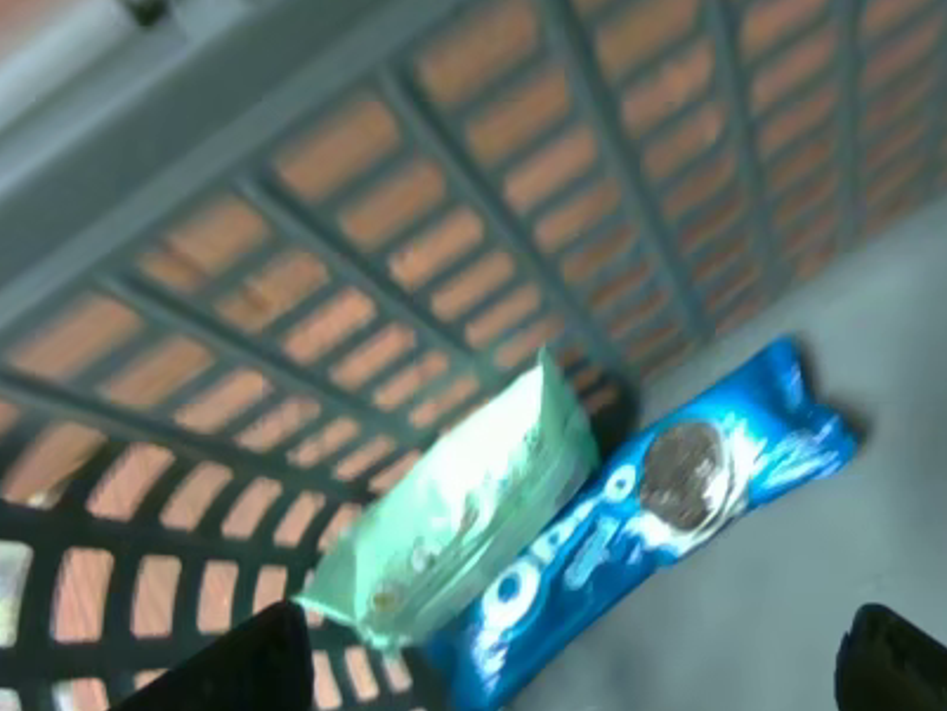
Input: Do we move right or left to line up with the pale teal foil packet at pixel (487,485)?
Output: left
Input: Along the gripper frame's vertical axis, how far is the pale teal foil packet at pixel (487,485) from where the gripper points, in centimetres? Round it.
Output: down 8
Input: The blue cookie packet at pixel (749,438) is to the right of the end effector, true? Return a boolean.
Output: True
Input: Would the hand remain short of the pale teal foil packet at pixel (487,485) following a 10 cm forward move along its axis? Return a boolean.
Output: True
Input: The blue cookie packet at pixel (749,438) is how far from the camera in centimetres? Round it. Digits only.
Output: 30
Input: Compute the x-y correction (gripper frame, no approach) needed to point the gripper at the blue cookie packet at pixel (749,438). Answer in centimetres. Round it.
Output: right 7, down 8
